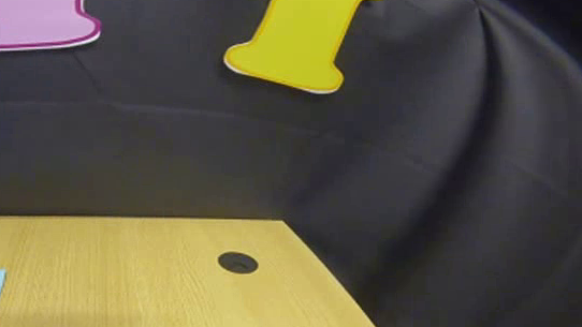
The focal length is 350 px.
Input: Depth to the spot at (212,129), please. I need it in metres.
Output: I'd estimate 0.452 m.
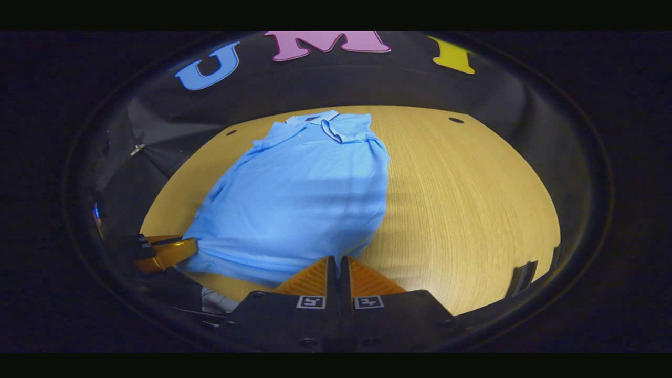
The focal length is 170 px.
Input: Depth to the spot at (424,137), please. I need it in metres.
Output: I'd estimate 0.378 m.
